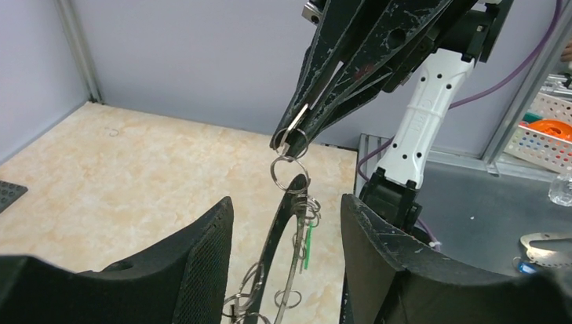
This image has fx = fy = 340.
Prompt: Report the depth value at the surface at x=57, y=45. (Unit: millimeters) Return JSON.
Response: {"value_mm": 790}

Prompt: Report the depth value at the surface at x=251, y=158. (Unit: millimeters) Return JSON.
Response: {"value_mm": 741}

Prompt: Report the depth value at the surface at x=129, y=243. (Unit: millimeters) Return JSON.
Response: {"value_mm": 555}

